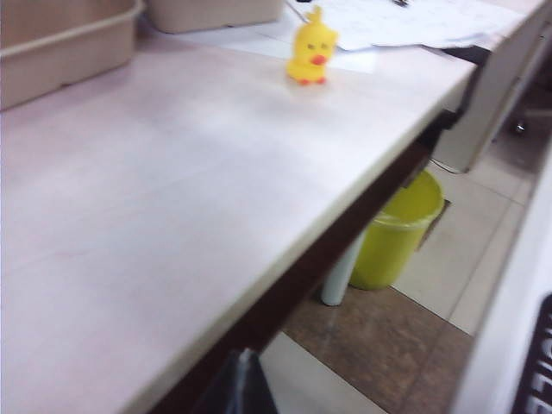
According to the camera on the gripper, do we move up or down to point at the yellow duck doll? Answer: up
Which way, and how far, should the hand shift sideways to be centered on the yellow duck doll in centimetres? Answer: 3.3 right
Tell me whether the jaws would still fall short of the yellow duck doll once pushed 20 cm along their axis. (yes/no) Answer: Yes
